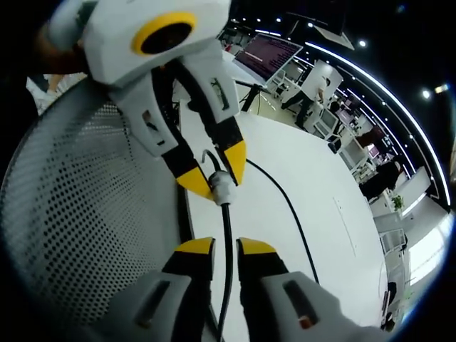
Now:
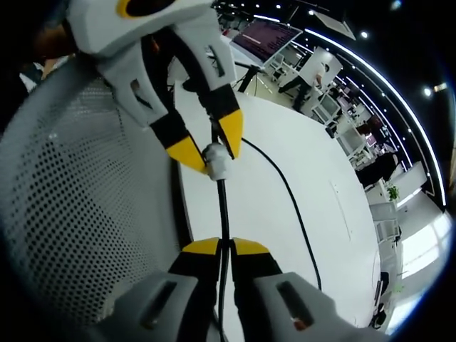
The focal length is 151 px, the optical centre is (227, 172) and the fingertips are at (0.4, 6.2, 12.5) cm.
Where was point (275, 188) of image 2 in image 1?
[277, 206]
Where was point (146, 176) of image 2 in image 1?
[153, 193]
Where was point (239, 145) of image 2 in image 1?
[242, 173]
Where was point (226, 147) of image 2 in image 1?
[231, 174]
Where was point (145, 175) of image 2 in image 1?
[153, 192]
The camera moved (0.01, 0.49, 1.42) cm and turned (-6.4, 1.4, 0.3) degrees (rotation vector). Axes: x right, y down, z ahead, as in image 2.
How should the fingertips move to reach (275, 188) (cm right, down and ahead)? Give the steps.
Match in image 1: (277, 206)
Lens distortion: small
With the camera's turn undone = (277, 206) rotated by (6.4, -1.4, -0.3) degrees = (272, 188)
Disparity in x = 272 - 275 = -3 px, too small to triangulate
Depth ≈ 36.2 cm
Right of the camera ≈ 12.0 cm
Down from the camera ≈ 4.1 cm
Offset = (right, down, depth) - fingertips = (12.0, 4.1, 36.2) - (0.4, 6.2, 12.5) = (11.6, -2.1, 23.7) cm
Between the fingers? no
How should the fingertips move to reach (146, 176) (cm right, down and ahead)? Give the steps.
Match in image 1: (153, 193)
Lens distortion: small
With the camera's turn undone = (153, 193) rotated by (6.4, -1.4, -0.3) degrees = (149, 177)
Disparity in x = 149 - 146 = 3 px, too small to triangulate
Depth ≈ 24.5 cm
Right of the camera ≈ -14.7 cm
Down from the camera ≈ 0.8 cm
Offset = (right, down, depth) - fingertips = (-14.7, 0.8, 24.5) - (0.4, 6.2, 12.5) = (-15.1, -5.4, 12.0) cm
Between the fingers? no
